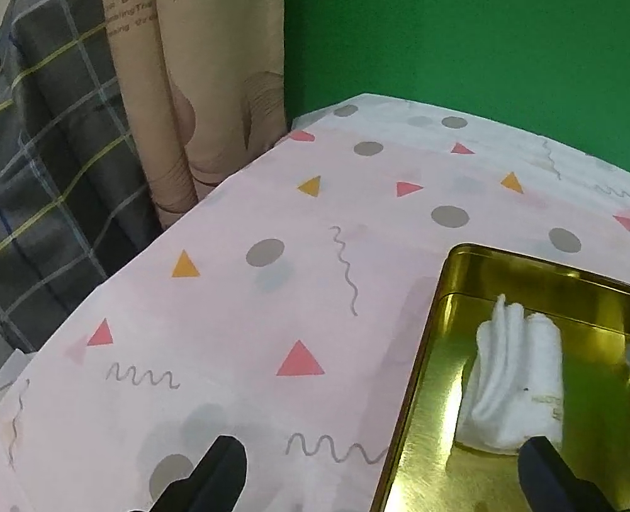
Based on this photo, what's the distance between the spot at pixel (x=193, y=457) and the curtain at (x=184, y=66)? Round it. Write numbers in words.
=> thirty-eight centimetres
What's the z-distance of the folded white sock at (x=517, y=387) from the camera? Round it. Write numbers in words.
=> seventeen centimetres
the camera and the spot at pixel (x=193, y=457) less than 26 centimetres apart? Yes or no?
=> yes
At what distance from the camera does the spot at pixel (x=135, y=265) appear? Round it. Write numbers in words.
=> thirty-three centimetres
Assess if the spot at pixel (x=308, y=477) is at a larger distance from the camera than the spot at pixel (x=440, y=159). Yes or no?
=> no
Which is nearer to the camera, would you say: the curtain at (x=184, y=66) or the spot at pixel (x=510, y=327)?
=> the spot at pixel (x=510, y=327)
